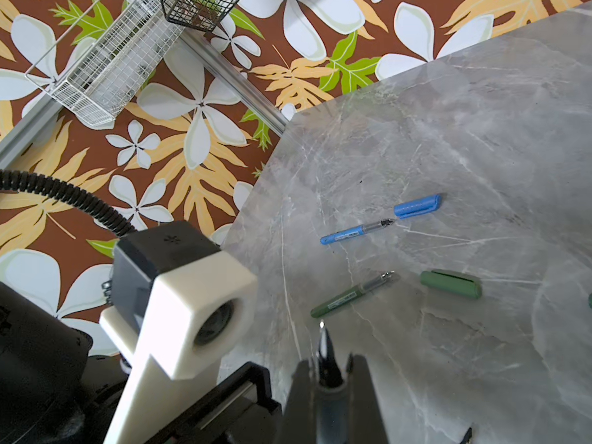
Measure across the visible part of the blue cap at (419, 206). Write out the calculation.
True size ≈ 5.8 cm
Edge pixels: (394, 214), (442, 200)
Size in pixels = sqrt((442 - 394)^2 + (214 - 200)^2) = 50 px
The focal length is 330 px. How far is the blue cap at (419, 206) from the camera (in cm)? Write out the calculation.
Depth = focal length * true size / size in pixels = 330 * 5.8 / 50 = 38.3 cm
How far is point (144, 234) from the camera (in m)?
0.126
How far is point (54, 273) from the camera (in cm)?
62.3
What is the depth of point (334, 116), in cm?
70.3
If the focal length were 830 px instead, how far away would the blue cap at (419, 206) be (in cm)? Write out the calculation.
Depth = focal length * true size / size in pixels = 830 * 5.8 / 50 = 96.3 cm
